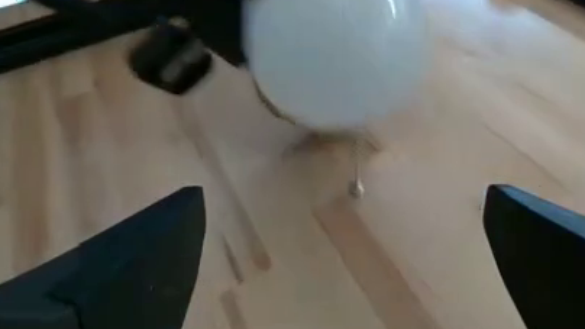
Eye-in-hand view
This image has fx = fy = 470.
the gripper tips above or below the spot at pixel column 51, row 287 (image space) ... above
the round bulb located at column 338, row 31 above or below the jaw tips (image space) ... above
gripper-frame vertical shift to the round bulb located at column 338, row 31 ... up: 3 cm
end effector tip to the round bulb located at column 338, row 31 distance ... 5 cm
